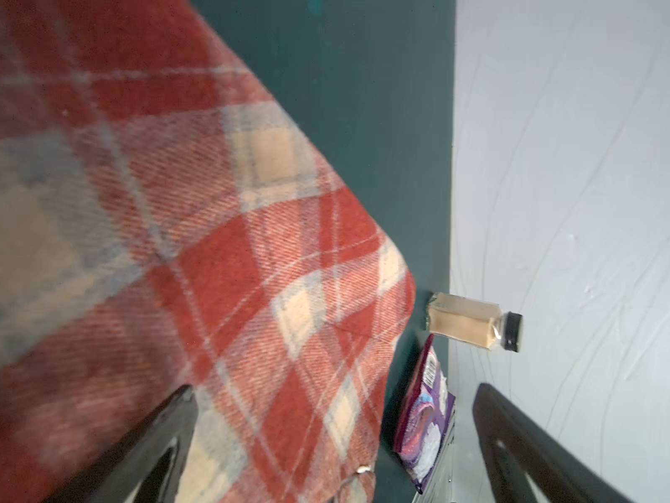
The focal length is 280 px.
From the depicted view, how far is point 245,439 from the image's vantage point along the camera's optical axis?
0.127 m

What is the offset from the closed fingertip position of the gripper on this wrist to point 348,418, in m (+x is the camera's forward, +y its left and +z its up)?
(0.110, -0.010, -0.064)

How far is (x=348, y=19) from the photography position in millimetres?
195

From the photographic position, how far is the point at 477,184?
1.310 ft

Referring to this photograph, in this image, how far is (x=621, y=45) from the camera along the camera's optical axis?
28.7 centimetres

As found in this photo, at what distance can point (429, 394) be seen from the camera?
13.33 inches

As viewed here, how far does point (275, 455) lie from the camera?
145 mm

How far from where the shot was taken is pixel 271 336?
5.47 inches

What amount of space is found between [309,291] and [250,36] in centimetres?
12.6

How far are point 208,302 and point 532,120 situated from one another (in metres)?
0.411

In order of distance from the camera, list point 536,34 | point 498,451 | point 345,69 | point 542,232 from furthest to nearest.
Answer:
1. point 542,232
2. point 536,34
3. point 345,69
4. point 498,451

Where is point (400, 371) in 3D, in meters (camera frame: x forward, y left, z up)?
(0.321, -0.074, -0.126)

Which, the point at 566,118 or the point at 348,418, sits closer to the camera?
the point at 348,418

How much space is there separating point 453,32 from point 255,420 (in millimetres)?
459

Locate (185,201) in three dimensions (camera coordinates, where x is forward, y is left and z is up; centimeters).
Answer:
(9.8, 5.2, 1.6)

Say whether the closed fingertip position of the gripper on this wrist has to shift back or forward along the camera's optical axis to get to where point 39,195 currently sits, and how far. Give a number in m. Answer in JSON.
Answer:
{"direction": "back", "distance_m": 0.025}

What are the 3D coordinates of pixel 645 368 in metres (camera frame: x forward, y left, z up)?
(0.382, -0.420, -0.148)

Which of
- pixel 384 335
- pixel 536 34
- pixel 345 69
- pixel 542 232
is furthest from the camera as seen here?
pixel 542 232

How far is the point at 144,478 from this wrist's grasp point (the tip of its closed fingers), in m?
0.055

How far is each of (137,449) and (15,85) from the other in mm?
86

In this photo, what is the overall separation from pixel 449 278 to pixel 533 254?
12.2cm

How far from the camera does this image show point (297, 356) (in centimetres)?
15.8

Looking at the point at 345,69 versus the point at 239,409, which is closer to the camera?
the point at 239,409

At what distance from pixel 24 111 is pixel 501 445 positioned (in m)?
0.150

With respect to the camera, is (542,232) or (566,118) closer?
(566,118)

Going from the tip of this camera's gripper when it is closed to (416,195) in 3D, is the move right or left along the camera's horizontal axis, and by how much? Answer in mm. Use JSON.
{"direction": "right", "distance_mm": 92}

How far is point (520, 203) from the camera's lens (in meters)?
0.379
